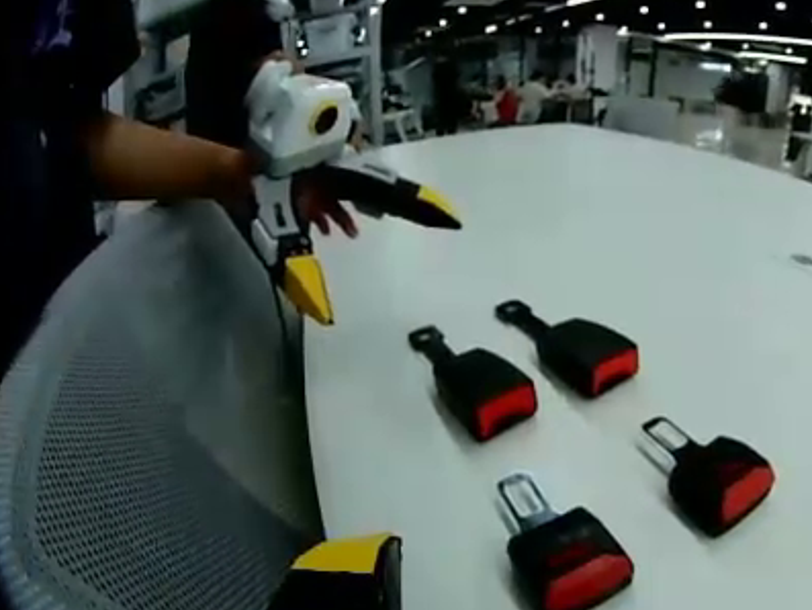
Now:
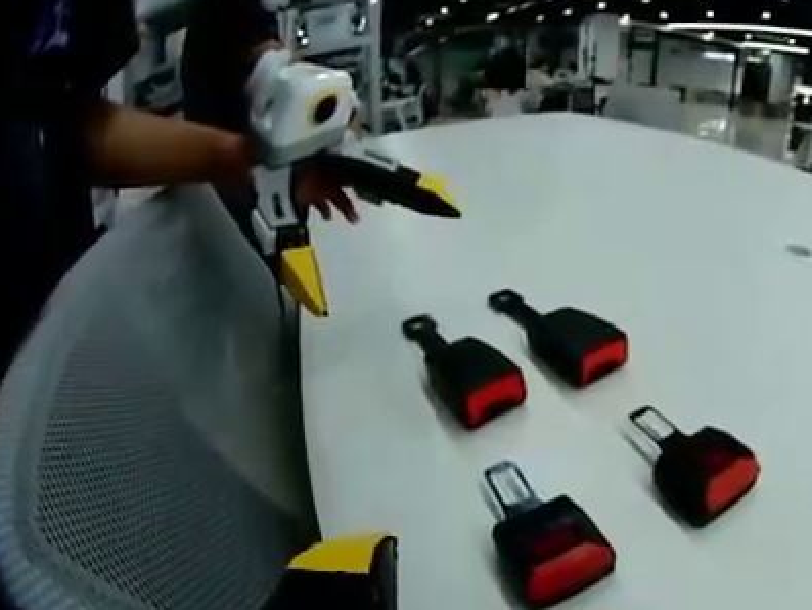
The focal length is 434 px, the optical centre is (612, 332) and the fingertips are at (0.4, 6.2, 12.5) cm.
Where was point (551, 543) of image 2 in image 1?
[567, 556]
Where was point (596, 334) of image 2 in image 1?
[606, 345]
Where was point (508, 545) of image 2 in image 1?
[523, 559]
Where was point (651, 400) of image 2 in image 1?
[663, 410]
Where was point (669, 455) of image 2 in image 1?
[685, 465]
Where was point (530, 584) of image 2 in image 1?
[547, 598]
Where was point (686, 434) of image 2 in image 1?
[700, 445]
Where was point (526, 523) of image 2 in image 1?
[541, 536]
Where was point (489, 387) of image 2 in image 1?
[500, 399]
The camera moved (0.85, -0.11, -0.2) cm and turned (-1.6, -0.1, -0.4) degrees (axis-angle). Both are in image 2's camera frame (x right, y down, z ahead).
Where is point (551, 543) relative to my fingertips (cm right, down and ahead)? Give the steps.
Match in image 1: (567, 556)
Lens distortion: too large to triangulate
Depth by eye ~ 18.8 cm
Right of the camera ~ -2.9 cm
Down from the camera ~ 10.1 cm
Offset = (right, down, depth) - fingertips = (-2.9, 10.1, 18.8) - (0.4, 6.2, 12.5) = (-3.3, 3.9, 6.3) cm
Would closing now pinch that exact spot? no
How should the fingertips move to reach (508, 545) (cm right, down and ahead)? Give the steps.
Match in image 1: (523, 559)
Lens distortion: too large to triangulate
Depth by eye ~ 18.9 cm
Right of the camera ~ -5.1 cm
Down from the camera ~ 10.4 cm
Offset = (right, down, depth) - fingertips = (-5.1, 10.4, 18.9) - (0.4, 6.2, 12.5) = (-5.5, 4.2, 6.4) cm
Would closing now pinch that exact spot? no
